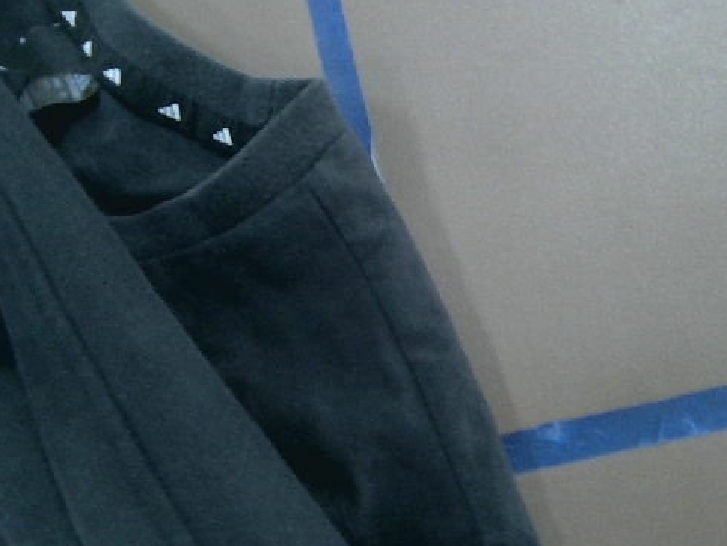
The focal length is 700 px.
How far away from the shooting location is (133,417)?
161 millimetres

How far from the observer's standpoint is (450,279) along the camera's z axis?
0.181 m

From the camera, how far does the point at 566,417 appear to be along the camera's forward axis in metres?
0.166

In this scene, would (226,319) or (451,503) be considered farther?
(226,319)

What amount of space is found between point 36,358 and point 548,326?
0.411 feet

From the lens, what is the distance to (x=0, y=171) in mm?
191

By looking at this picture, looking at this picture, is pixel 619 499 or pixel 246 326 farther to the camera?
pixel 246 326

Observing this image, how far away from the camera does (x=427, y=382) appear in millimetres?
170

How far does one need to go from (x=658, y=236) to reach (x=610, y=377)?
3.7 centimetres

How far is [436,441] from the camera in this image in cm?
16.7

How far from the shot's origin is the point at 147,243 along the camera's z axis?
0.197 meters

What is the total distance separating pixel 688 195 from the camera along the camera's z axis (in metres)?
0.169

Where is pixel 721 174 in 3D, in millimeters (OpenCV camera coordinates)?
(88, -24, 167)

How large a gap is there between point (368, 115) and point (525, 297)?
0.223 ft

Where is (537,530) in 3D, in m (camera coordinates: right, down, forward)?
(0.042, 0.061, 0.163)

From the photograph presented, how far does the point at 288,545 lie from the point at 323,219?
79mm

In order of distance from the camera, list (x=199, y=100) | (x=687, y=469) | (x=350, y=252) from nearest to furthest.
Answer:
(x=687, y=469)
(x=350, y=252)
(x=199, y=100)

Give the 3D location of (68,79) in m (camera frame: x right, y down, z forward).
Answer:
(-0.089, -0.059, 0.218)

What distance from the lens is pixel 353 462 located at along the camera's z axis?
17.3 centimetres

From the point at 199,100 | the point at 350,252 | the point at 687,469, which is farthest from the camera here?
the point at 199,100

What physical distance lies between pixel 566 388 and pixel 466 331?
0.028 meters

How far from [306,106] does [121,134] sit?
63 millimetres

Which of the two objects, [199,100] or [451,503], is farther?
[199,100]
